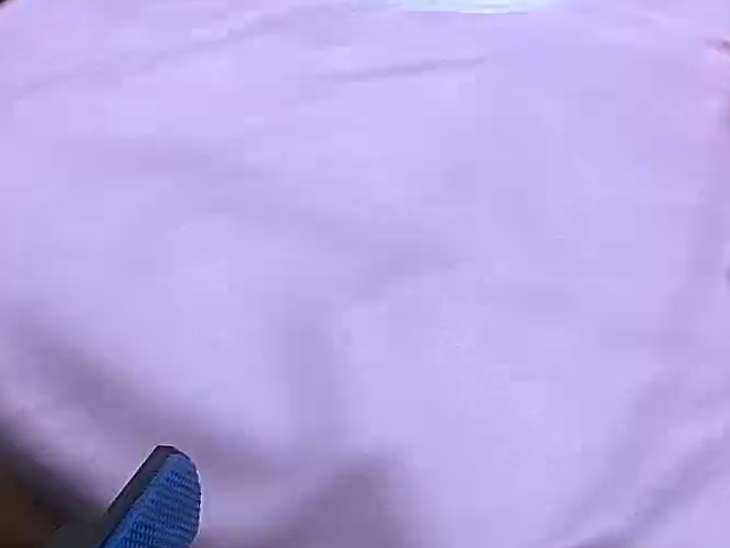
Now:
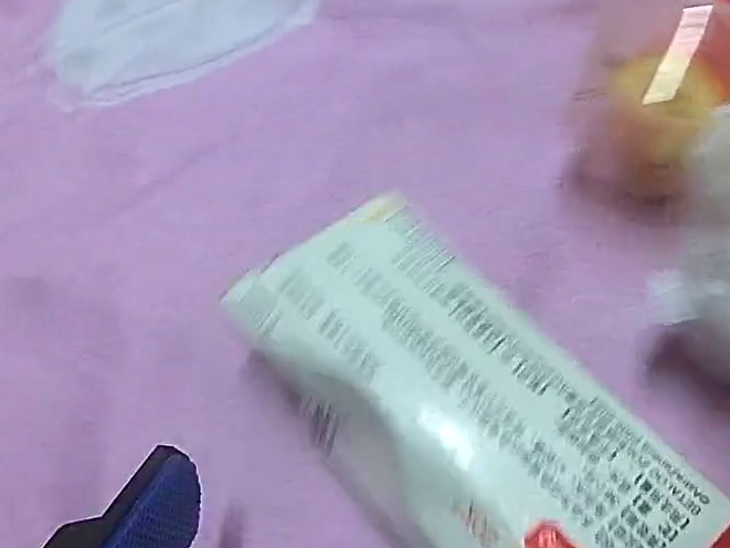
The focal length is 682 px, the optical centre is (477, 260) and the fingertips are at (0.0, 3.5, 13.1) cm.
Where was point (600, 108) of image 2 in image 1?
out of view
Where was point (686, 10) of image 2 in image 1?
out of view
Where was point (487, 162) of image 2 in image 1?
[689, 104]
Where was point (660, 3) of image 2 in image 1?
out of view
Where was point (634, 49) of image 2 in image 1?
out of view
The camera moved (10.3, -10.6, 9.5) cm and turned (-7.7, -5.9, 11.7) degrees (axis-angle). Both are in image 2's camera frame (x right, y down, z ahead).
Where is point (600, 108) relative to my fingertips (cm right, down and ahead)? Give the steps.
Match in image 1: out of view, so can't triangulate
Depth ≈ 16.0 cm
Right of the camera ≈ 3.0 cm
Down from the camera ≈ -3.7 cm
From the fingertips = (right, down, depth) - fingertips = (3.0, -3.7, 16.0) - (0.0, 3.5, 13.1) = (3.0, -7.2, 2.9) cm
Between the fingers? no
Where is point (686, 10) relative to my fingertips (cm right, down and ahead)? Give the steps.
Match in image 1: out of view, so can't triangulate
Depth ≈ 14.6 cm
Right of the camera ≈ 4.9 cm
Down from the camera ≈ -5.8 cm
From the fingertips = (right, down, depth) - fingertips = (4.9, -5.8, 14.6) - (0.0, 3.5, 13.1) = (4.9, -9.3, 1.5) cm
Between the fingers? no
